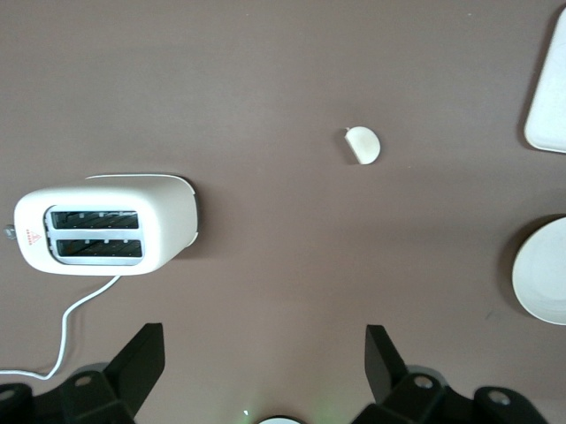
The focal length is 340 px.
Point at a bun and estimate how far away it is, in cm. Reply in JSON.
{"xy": [363, 146], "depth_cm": 54.5}
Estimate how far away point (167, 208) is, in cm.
49.7
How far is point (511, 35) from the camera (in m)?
0.52
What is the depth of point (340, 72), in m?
0.56
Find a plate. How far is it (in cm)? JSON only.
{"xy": [544, 269], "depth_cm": 59.8}
